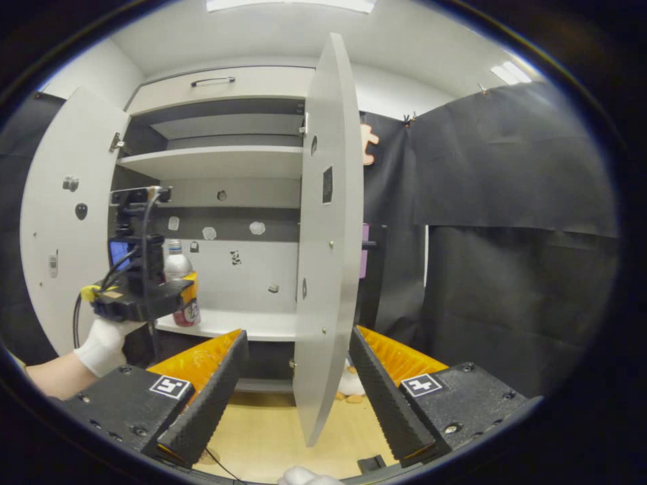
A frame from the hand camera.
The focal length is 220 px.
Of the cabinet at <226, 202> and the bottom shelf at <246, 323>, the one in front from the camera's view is the bottom shelf.
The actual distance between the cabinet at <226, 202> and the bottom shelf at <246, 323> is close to 38.7 cm.
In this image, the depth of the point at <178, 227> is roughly 54.5 cm.
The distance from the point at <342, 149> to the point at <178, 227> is 58.5 cm.
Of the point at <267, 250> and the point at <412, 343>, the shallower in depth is the point at <267, 250>.
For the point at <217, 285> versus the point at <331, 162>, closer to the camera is the point at <331, 162>.
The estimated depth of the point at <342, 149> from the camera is 17.9 cm.
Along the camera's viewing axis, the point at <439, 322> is 84.2 cm out.
